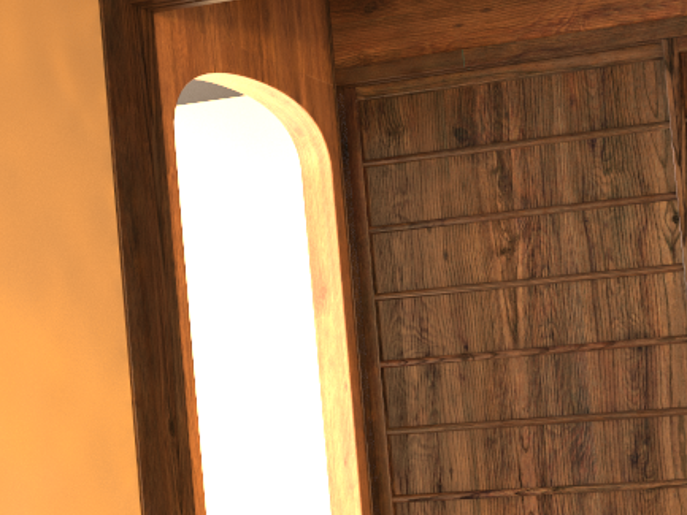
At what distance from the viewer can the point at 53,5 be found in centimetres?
267

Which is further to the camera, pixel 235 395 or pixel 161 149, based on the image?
pixel 235 395

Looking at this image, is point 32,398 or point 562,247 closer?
point 32,398

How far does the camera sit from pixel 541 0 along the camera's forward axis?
3805mm

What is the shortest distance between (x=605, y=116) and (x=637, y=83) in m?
0.12

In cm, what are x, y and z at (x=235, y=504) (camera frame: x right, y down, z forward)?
(-55, 128, 728)

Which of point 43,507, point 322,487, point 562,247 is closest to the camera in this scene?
point 43,507

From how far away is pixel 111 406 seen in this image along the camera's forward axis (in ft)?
8.89

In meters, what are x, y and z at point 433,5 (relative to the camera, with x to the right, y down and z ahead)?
(0.25, -0.70, 3.92)

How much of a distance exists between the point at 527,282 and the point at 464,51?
0.66 metres

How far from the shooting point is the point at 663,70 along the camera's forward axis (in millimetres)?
3744

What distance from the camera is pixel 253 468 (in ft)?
23.8

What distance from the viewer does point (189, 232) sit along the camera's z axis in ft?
24.3

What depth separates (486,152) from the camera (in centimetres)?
392

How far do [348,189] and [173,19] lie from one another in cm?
102

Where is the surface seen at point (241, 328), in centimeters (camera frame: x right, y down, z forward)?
(-52, 37, 730)

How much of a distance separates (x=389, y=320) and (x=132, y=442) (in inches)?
53.7

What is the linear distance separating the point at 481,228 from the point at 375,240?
32 cm

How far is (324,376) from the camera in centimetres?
392

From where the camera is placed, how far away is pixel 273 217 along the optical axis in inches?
285

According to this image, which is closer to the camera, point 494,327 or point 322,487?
point 494,327

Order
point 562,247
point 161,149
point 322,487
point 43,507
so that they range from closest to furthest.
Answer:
point 43,507, point 161,149, point 562,247, point 322,487

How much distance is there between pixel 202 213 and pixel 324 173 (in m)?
3.52
